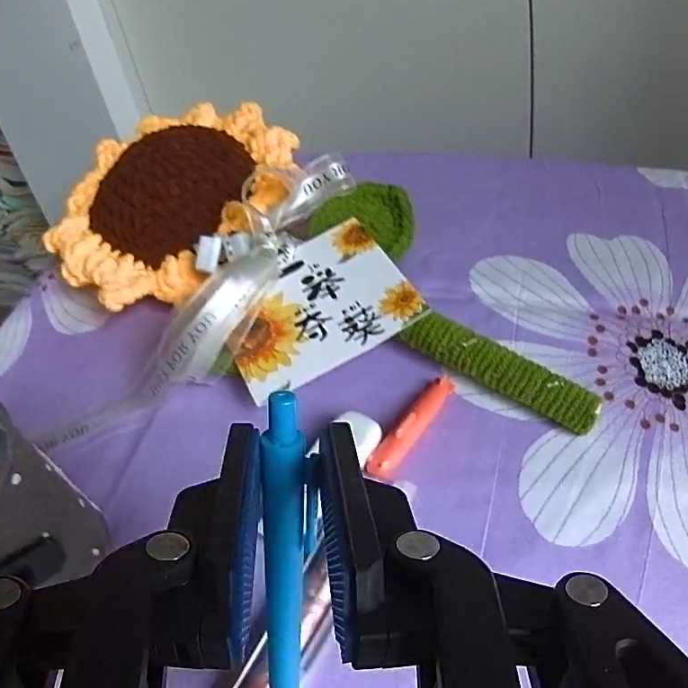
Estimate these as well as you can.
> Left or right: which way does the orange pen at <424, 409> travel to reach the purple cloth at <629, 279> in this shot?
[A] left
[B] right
[B] right
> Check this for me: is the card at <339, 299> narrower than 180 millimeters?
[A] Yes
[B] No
[A] Yes
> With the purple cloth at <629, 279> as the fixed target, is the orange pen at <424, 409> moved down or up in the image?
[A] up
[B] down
[A] up
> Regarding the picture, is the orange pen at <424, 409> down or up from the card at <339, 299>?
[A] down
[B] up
[A] down
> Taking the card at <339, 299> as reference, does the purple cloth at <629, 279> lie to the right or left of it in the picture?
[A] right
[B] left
[A] right
